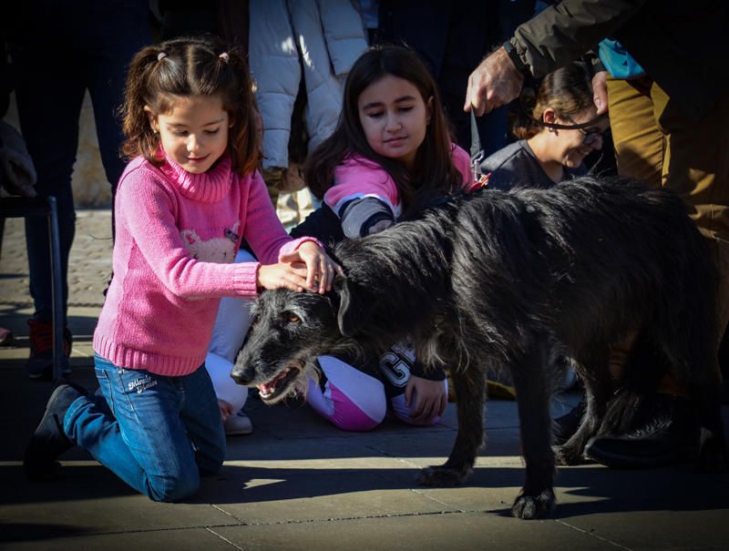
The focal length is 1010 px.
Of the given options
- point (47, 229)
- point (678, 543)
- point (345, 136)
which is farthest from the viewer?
point (47, 229)

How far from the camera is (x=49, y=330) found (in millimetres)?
6043

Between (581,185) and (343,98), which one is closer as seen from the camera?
(581,185)

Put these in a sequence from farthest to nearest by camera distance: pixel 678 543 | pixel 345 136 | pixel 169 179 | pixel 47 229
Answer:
pixel 47 229 > pixel 345 136 > pixel 169 179 > pixel 678 543

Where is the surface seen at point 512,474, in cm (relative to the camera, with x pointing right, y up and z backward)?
(62, -83, -424)

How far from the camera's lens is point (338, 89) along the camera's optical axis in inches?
259

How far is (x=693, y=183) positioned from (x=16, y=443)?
324 centimetres

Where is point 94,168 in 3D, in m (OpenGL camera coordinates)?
(-3.79, 1.51, -14.24)

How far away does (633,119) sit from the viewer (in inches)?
190

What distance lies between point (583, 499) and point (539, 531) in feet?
1.54

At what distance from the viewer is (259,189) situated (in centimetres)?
430

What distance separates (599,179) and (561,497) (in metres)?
1.31

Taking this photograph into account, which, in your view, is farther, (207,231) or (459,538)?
(207,231)

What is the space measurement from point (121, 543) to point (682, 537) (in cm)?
185

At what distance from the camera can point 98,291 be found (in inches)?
360

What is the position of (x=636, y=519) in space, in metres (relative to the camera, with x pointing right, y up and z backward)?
(0.97, -0.87, -3.61)

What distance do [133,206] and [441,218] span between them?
117 cm

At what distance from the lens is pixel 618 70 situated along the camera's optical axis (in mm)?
4695

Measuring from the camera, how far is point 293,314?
3.63 m

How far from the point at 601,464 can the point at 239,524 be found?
68.4 inches

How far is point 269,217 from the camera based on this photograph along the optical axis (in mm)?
4266

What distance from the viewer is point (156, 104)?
392 centimetres

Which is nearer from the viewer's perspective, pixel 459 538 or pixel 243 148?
pixel 459 538
